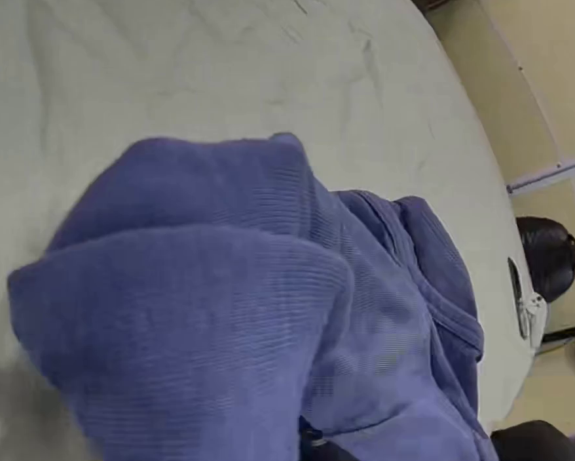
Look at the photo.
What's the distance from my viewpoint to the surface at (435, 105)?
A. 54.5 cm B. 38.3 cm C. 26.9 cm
A.
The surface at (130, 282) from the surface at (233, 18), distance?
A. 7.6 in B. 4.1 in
A.
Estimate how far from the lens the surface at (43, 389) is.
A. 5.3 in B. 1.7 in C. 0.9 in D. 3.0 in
D.
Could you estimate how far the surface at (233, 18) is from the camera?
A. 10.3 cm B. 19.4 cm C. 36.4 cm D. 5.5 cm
B.
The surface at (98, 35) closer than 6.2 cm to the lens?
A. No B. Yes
A.
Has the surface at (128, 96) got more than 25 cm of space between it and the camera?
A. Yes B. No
B.
